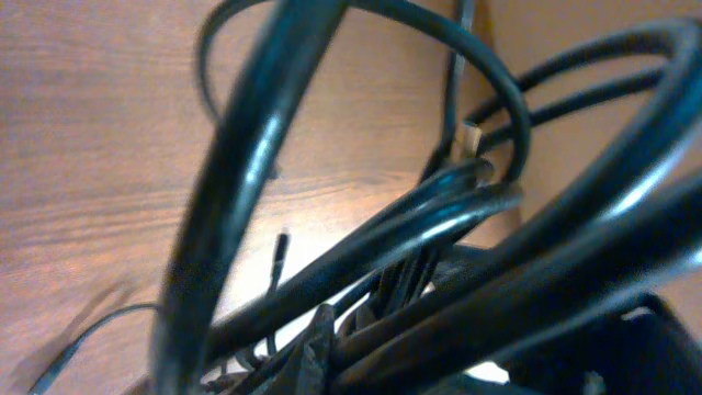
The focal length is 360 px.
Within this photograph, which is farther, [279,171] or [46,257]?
[279,171]

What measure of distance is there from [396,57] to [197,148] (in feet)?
1.230

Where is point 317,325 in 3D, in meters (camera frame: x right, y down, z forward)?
(-0.008, 0.028, 0.078)

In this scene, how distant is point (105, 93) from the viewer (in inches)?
13.99

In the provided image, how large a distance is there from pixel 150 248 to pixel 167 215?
3.8cm

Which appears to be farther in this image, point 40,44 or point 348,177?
point 348,177

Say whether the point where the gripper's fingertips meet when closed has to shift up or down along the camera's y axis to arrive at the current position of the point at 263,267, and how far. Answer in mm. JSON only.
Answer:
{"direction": "down", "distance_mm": 53}

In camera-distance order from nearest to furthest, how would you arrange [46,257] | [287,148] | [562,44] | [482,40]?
[46,257] → [287,148] → [562,44] → [482,40]

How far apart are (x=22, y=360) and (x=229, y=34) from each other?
39.1 cm

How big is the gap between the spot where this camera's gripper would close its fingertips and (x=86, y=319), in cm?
35.8

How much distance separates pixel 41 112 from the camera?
324 mm

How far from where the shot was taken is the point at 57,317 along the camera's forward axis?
32.3cm

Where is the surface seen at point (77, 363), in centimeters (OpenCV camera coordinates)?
(-25.7, 15.5, 33.0)

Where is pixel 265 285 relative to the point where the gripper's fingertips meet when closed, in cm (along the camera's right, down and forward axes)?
(-10.7, 7.6, 35.2)

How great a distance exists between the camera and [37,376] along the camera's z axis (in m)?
0.313

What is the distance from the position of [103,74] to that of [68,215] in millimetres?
144

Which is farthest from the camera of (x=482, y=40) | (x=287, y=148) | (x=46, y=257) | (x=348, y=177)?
(x=482, y=40)

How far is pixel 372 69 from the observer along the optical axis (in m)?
0.576

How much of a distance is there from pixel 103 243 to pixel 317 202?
25.1 centimetres

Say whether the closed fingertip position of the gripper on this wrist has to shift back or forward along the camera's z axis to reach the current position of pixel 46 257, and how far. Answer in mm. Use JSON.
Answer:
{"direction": "forward", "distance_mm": 226}

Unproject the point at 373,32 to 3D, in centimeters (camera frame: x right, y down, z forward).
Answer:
(3.5, -27.1, 58.1)

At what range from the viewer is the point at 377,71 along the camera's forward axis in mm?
583

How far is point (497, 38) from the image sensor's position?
2.665 ft

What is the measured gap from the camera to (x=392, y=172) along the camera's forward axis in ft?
1.931

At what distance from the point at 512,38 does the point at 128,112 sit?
2.533 feet

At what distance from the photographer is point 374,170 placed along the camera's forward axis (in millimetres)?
565

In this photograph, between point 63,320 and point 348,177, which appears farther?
point 348,177
